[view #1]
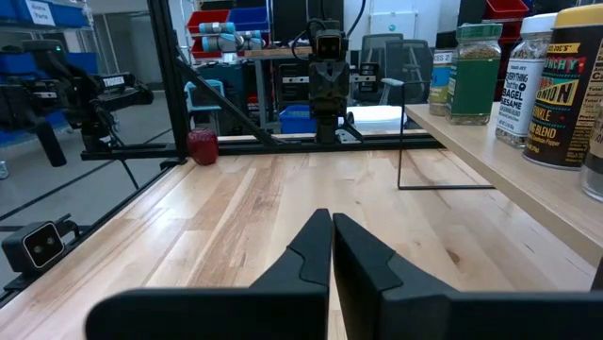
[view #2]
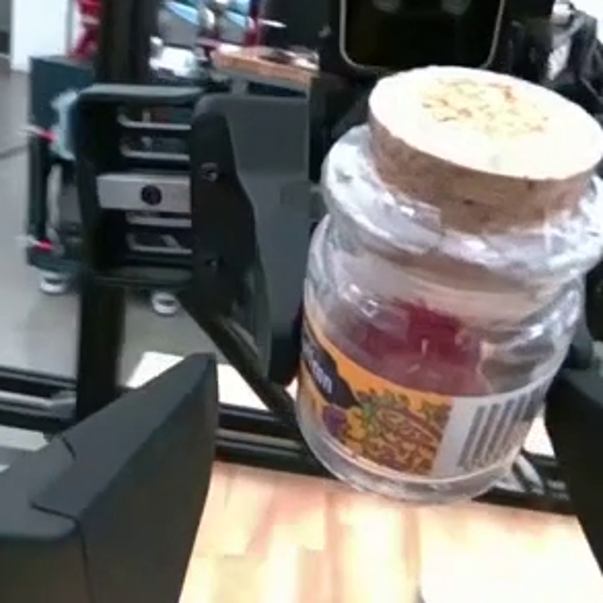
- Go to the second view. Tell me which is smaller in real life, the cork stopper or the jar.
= cork stopper
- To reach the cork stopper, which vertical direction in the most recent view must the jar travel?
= up
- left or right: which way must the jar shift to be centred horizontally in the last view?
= left
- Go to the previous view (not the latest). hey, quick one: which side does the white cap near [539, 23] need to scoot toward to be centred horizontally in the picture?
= left
